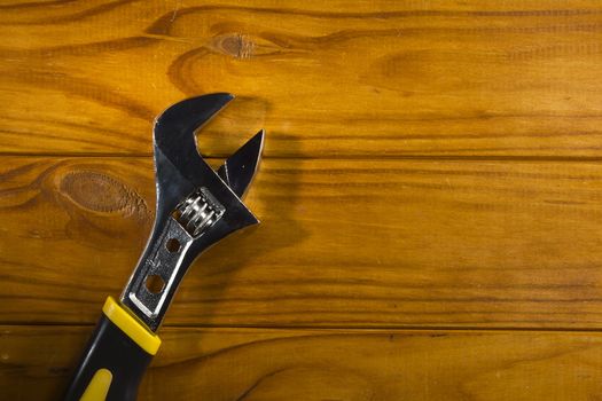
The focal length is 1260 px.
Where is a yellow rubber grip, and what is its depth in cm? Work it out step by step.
Position in the image: (131, 327)
Edges: (104, 301), (157, 350)
Apparent size = √((157 − 104)² + (350 − 301)²) = 72 px
Actual size ≈ 3.4 cm
Distance = focal length × actual size / apparent size = 1260 × 3.4 / 72 = 59.5 cm
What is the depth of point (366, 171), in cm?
63.2
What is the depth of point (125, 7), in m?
0.634
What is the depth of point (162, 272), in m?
0.609
